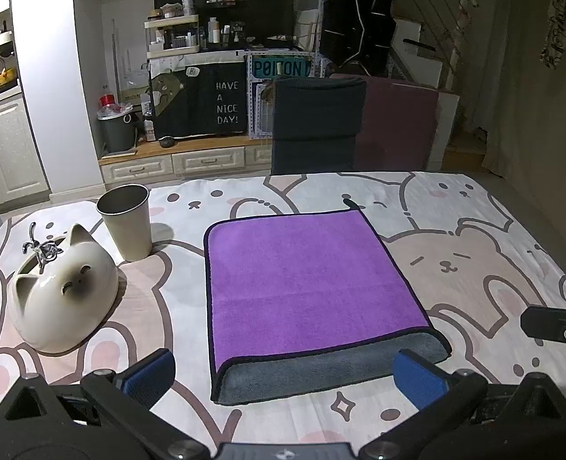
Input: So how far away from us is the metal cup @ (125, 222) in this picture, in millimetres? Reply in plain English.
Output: Along the camera's viewing axis, the metal cup @ (125, 222) is 441 millimetres out.
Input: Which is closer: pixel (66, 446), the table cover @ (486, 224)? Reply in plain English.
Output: In the comparison between pixel (66, 446) and the table cover @ (486, 224), the closer to the camera is pixel (66, 446).
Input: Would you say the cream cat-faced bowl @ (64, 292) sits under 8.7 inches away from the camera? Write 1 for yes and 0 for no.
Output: 0
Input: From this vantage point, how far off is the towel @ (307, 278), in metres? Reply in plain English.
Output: The towel @ (307, 278) is at a depth of 0.477 metres.
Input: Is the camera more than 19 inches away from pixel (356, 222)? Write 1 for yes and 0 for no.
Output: 1
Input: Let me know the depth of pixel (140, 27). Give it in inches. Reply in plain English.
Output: The depth of pixel (140, 27) is 74.9 inches.
